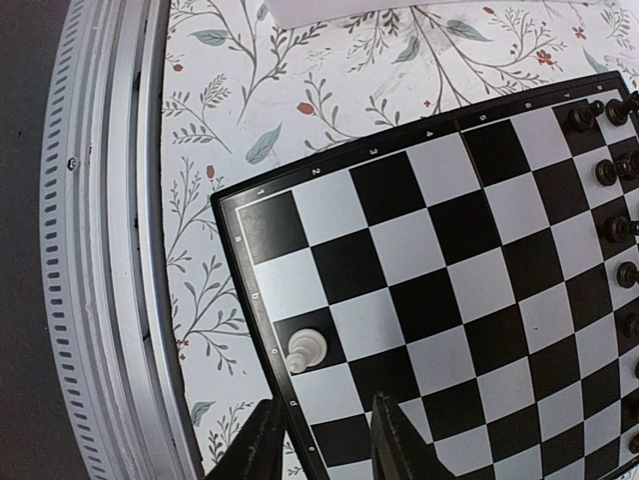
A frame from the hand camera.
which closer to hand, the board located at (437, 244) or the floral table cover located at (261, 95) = board
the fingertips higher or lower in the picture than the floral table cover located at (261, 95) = lower
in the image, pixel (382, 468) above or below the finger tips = below
